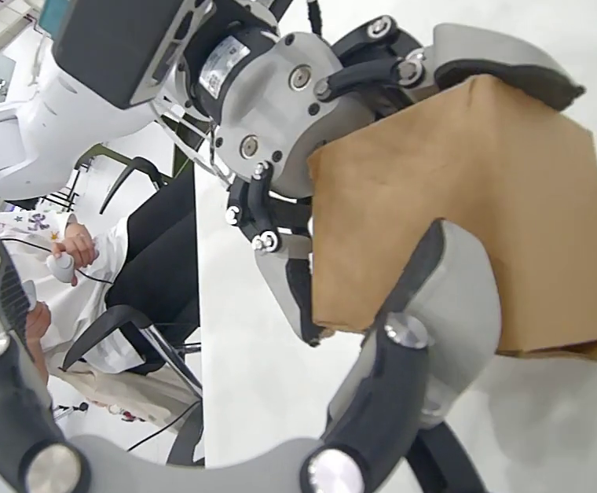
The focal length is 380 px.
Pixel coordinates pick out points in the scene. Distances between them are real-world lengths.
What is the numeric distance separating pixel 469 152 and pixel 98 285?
2.624ft

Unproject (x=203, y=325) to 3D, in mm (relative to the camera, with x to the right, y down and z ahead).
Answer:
(-108, 90, 426)

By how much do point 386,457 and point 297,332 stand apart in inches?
4.34

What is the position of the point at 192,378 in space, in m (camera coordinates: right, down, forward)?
(-0.239, 0.301, 0.848)

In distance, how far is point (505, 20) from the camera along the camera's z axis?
23.4 centimetres

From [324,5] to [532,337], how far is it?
41.8 cm

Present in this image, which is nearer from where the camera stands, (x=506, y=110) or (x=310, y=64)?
(x=506, y=110)

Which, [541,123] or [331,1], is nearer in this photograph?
[541,123]

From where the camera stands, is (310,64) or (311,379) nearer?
(310,64)

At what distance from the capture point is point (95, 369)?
78.5 centimetres

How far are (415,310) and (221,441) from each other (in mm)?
304

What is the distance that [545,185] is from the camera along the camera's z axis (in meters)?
0.13

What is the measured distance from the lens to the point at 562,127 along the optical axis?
13.9 centimetres

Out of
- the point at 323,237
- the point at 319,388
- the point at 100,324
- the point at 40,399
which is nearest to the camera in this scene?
the point at 40,399

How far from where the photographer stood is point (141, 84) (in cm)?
10.3

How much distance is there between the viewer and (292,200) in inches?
7.37

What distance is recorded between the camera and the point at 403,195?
129 mm

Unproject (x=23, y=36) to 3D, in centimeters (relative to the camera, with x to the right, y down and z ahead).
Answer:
(-400.2, -310.7, 449.5)

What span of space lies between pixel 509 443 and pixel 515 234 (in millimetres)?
111

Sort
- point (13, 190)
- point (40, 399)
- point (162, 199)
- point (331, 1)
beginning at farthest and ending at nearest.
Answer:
point (162, 199), point (331, 1), point (13, 190), point (40, 399)

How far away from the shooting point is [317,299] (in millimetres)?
152

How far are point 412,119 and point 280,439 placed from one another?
24.0 cm

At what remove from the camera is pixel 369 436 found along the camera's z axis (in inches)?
2.85
